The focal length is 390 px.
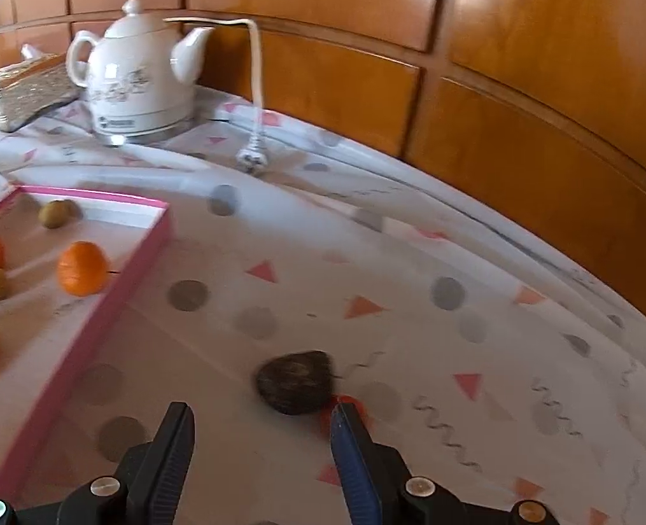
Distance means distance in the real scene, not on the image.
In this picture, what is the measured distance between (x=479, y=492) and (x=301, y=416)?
133 millimetres

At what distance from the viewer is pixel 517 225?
412 millimetres

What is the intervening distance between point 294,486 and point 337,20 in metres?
0.47

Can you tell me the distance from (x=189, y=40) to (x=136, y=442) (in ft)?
1.48

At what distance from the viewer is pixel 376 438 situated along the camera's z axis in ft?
0.76

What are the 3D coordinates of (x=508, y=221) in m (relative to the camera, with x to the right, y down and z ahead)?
(0.215, -0.052, 0.414)

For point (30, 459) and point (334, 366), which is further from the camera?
point (334, 366)

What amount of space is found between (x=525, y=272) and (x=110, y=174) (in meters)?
0.45

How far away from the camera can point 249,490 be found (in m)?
0.19

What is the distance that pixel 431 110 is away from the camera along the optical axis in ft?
1.37

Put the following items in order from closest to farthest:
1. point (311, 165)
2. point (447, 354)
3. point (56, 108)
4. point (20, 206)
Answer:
point (447, 354) < point (20, 206) < point (311, 165) < point (56, 108)

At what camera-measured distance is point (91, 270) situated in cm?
24.4

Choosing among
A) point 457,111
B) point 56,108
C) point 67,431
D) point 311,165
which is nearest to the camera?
point 67,431

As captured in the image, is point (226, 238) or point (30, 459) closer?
point (30, 459)

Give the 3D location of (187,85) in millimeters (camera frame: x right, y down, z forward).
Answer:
(-170, -241, 461)

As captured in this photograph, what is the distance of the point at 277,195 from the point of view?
361mm

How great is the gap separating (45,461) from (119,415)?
2.23 inches

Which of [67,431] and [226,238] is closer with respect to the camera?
[67,431]

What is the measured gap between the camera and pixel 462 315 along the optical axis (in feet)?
1.06

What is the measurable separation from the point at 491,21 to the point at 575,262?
280mm

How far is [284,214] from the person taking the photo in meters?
0.36

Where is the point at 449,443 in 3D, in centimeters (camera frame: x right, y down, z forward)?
(9.0, 11.9, 23.7)

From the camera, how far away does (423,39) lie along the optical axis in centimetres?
37.4
